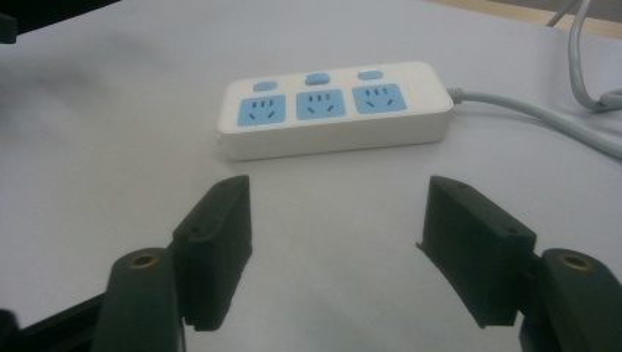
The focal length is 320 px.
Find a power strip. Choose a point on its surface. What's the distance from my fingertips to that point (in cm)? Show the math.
Where the fingertips would meet: at (335, 194), depth ≈ 11.2 cm
Power strip: at (355, 107), depth ≈ 22.5 cm
Ahead = object depth - fingertip depth = 22.5 - 11.2 = 11.3 cm
Right of the fingertips ≈ 2.3 cm
Down from the fingertips ≈ -5.4 cm
Distance = sqrt(ahead^2 + right^2 + down^2) = sqrt(11.3^2 + 2.3^2 + (-5.4)^2) = 12.7 cm
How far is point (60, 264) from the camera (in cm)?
19.4
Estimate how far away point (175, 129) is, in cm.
27.6
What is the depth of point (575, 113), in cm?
24.7
